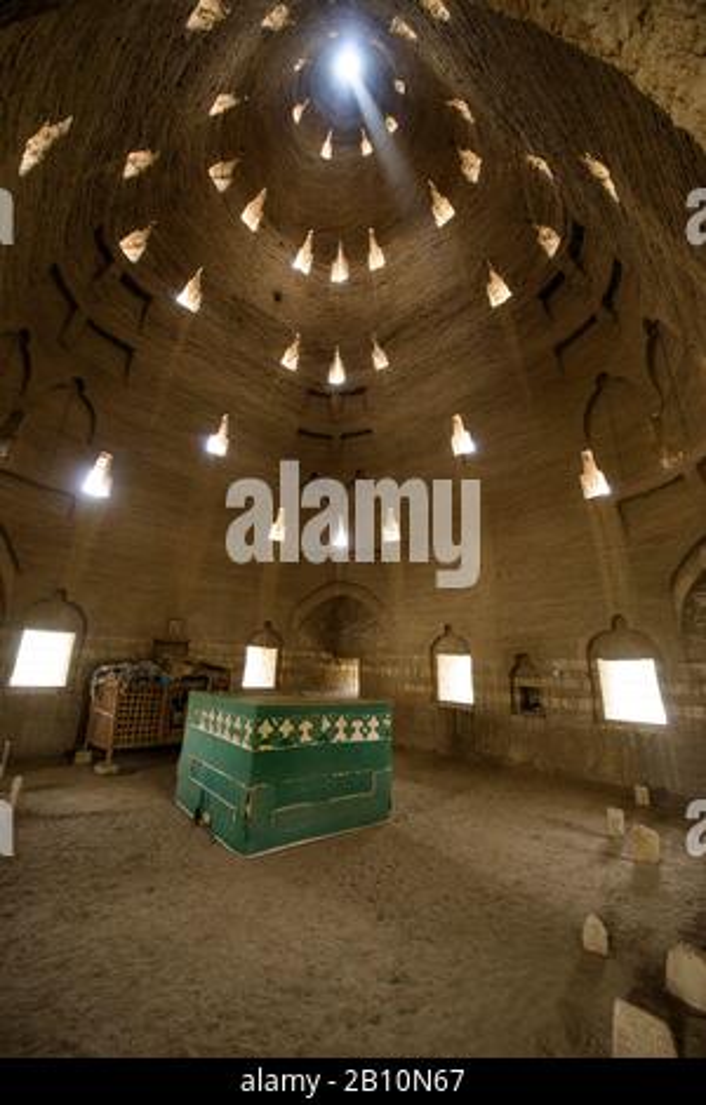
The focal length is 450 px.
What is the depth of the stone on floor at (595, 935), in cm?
326.4
